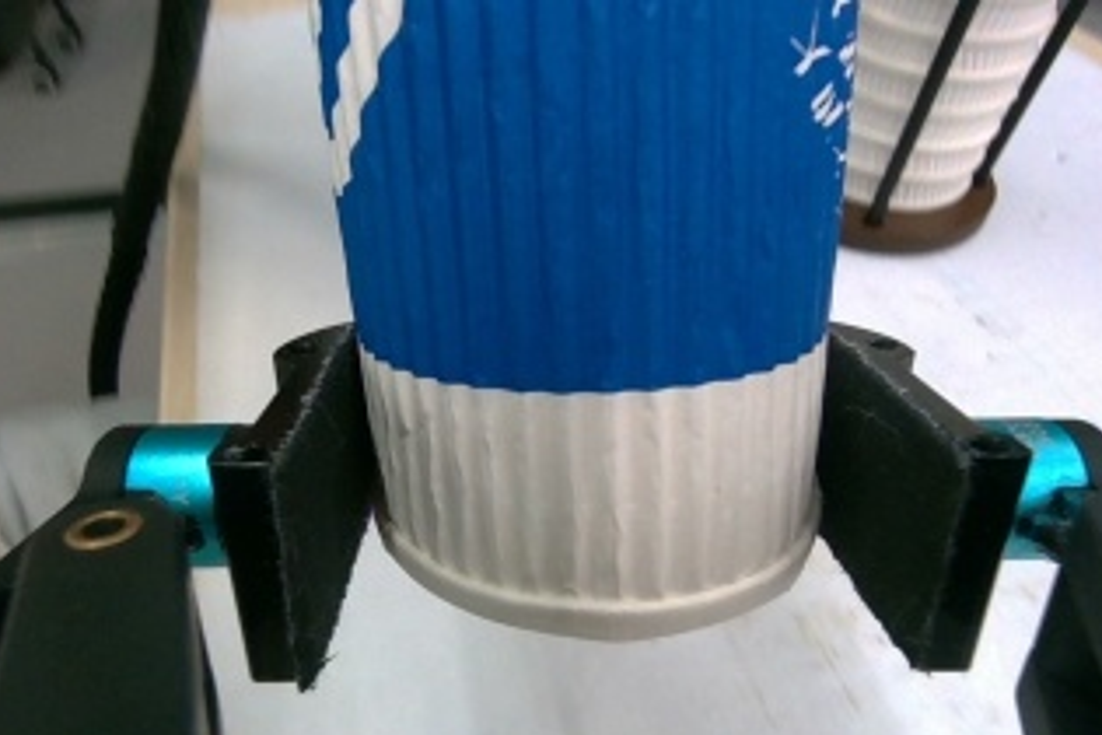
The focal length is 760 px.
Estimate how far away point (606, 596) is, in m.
0.09
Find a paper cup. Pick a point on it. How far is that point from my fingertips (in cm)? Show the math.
Where the fingertips would meet: at (584, 463), depth ~ 11.2 cm
Paper cup: at (589, 316), depth ~ 7.6 cm
Forward = object depth - fingertip depth = 7.6 - 11.2 = -3.6 cm
Right of the fingertips ~ -0.2 cm
Down from the fingertips ~ -1.7 cm
Total distance = sqrt(forward**2 + right**2 + down**2) = sqrt((-3.6)**2 + (-0.2)**2 + (-1.7)**2) = 4.0 cm
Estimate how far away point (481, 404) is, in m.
0.08
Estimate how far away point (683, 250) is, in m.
0.07
